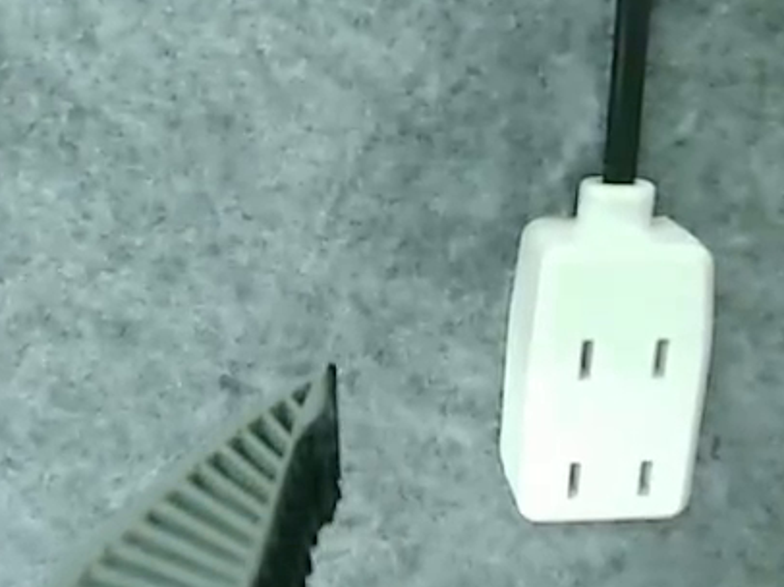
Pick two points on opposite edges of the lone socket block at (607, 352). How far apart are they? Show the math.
Actual span ≈ 5.7 cm
Edges: (595, 520), (621, 183)
Span in pixels = √((621 - 595)² + (520 - 183)²) = 338 px
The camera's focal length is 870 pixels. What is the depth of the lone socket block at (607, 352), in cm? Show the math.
Distance from the camera = focal length × actual span / span in pixels = 870 × 5.7 / 338 = 14.7 cm
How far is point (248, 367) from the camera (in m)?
0.157
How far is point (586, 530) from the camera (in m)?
0.170
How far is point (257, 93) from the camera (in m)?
0.143
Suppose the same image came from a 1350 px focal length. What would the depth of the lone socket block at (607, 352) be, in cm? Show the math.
Distance from the camera = focal length × actual span / span in pixels = 1350 × 5.7 / 338 = 22.8 cm
